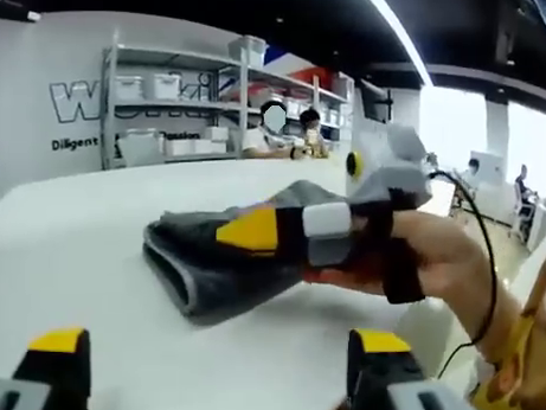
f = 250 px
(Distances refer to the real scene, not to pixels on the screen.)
distance the point at (402, 93) to the point at (110, 237): 6.55 meters.
farther one between the point at (283, 62) and the point at (205, 130): The point at (283, 62).
the point at (110, 237) range from camera: 0.29 meters.
nearer to lens (the point at (402, 93) / the point at (212, 191)): The point at (212, 191).
distance camera to the point at (316, 157): 1.86 meters.
the point at (213, 283) camera range: 0.18 meters.
